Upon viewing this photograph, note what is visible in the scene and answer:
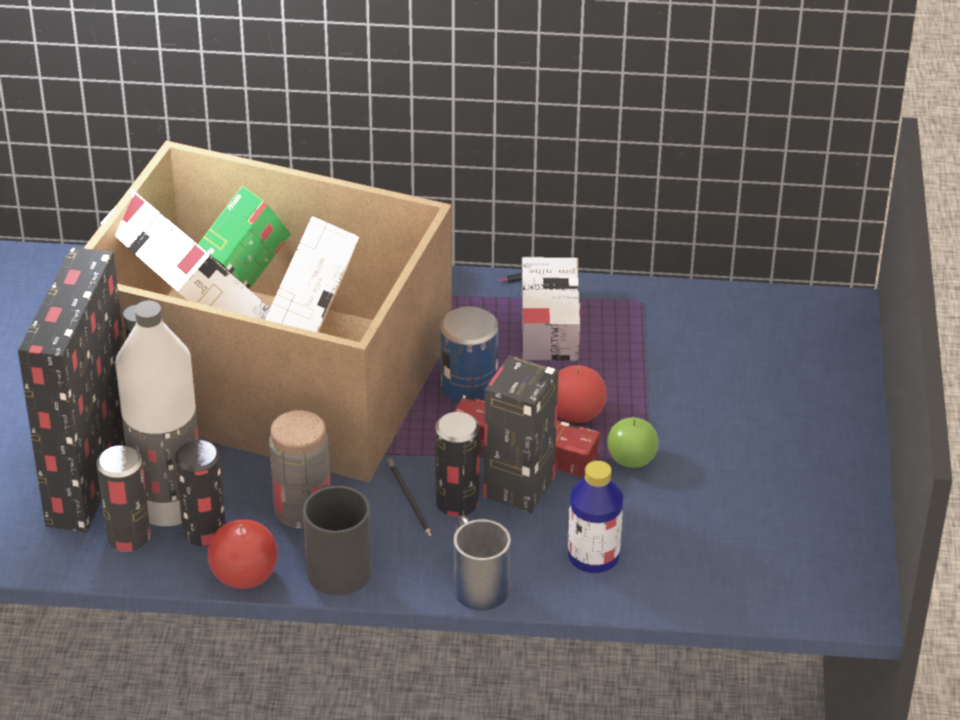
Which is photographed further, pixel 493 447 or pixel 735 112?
pixel 735 112

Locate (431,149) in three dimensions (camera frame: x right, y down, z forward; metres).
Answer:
(-0.069, -0.300, 3.463)

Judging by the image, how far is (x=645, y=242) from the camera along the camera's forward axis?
354.3 cm

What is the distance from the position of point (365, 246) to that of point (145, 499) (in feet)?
1.600

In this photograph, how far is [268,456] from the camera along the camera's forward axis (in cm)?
307.4

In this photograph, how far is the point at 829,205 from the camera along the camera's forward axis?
3.473 metres

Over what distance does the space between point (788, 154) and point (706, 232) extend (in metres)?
0.180

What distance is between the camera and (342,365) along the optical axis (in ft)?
9.598

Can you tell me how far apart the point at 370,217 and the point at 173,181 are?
0.282 metres

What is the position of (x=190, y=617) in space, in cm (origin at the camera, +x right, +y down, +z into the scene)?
(-46.2, 41.1, 388.3)

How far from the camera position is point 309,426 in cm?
291.2

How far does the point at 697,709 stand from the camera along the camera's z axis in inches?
147.51

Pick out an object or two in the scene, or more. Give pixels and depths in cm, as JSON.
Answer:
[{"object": "bottle", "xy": [157, 406], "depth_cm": 285.2}, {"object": "box", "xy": [520, 433], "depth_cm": 292.4}]

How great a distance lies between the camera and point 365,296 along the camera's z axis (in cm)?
324.8

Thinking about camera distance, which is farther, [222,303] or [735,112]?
[735,112]

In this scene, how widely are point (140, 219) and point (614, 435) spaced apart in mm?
659

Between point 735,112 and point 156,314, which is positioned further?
point 735,112

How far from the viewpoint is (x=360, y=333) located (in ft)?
10.664
